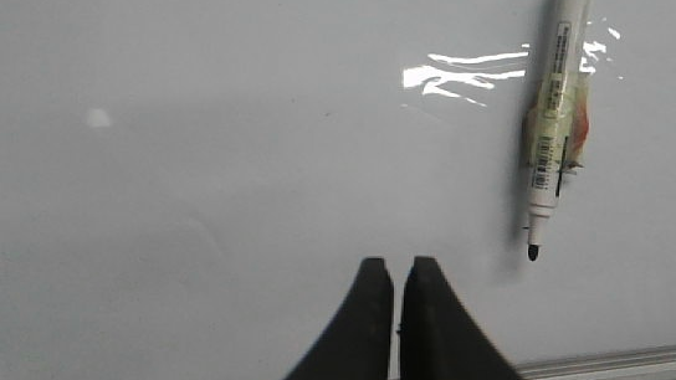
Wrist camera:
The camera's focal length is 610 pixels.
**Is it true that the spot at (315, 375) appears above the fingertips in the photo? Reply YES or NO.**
NO

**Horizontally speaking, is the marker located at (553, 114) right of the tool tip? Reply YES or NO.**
YES

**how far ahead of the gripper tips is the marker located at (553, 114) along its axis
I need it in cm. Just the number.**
16.2

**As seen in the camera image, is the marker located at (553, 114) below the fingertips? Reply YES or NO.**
NO

